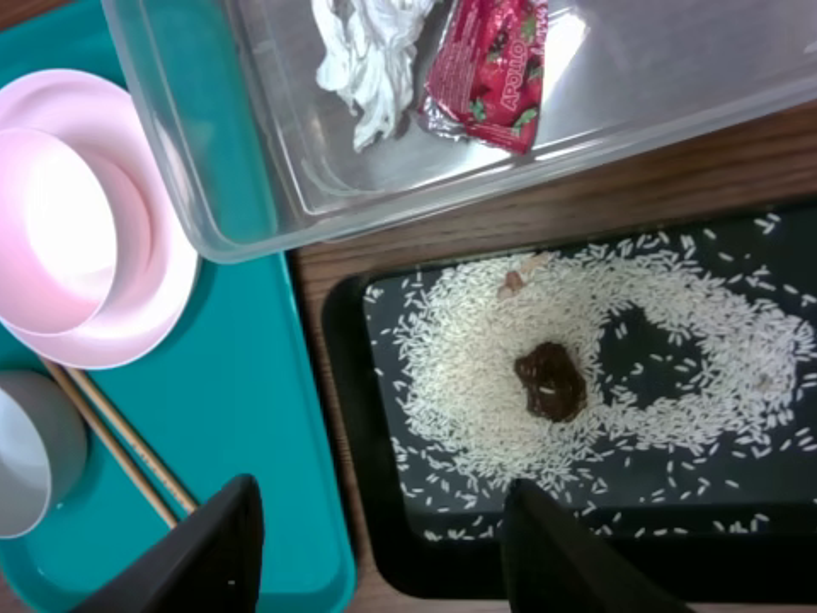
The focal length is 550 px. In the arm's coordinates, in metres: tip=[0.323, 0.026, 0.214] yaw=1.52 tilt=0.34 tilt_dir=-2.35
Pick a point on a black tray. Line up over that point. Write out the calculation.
Black tray: at (780, 564)
Going straight down, the gripper lands at: (483, 290)
Offset right in the image ≈ 0.157 m
Offset up in the image ≈ -0.134 m
Image right, in the arm's axes = (cos(yaw), sin(yaw)) = (cos(1.52), sin(1.52)) = (0.051, 0.999)
Image up, in the arm's axes = (-sin(yaw), cos(yaw)) = (-0.999, 0.051)
Move = offset right × image right + offset up × image up = 0.157 × (0.051, 0.999) + (-0.134) × (-0.999, 0.051) = (0.142, 0.150) m
Target = tip + move = (0.323, 0.026) + (0.142, 0.150) = (0.465, 0.176) m
Length of the move = √(0.142² + 0.150²) = 0.207 m
Lined up to begin with (within 0.02 m)? 0.207 ≥ 0.02, so no
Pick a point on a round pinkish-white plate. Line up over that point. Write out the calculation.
Round pinkish-white plate: at (65, 103)
Going straight down, the gripper lands at: (483, 290)
Offset right in the image ≈ -0.261 m
Offset up in the image ≈ 0.106 m
Image right, in the arm's axes = (cos(yaw), sin(yaw)) = (cos(1.52), sin(1.52)) = (0.051, 0.999)
Image up, in the arm's axes = (-sin(yaw), cos(yaw)) = (-0.999, 0.051)
Move = offset right × image right + offset up × image up = -0.261 × (0.051, 0.999) + 0.106 × (-0.999, 0.051) = (-0.119, -0.255) m
Target = tip + move = (0.323, 0.026) + (-0.119, -0.255) = (0.204, -0.229) m
Length of the move = √((-0.119)² + (-0.255)²) = 0.281 m
Lined up to begin with (within 0.02 m)? 0.281 ≥ 0.02, so no
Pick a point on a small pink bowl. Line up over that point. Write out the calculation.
Small pink bowl: at (50, 220)
Going straight down, the gripper lands at: (483, 290)
Offset right in the image ≈ -0.286 m
Offset up in the image ≈ 0.034 m
Image right, in the arm's axes = (cos(yaw), sin(yaw)) = (cos(1.52), sin(1.52)) = (0.051, 0.999)
Image up, in the arm's axes = (-sin(yaw), cos(yaw)) = (-0.999, 0.051)
Move = offset right × image right + offset up × image up = -0.286 × (0.051, 0.999) + 0.034 × (-0.999, 0.051) = (-0.049, -0.284) m
Target = tip + move = (0.323, 0.026) + (-0.049, -0.284) = (0.274, -0.258) m
Length of the move = √((-0.049)² + (-0.284)²) = 0.288 m
Lined up to begin with (within 0.02 m)? 0.288 ≥ 0.02, so no
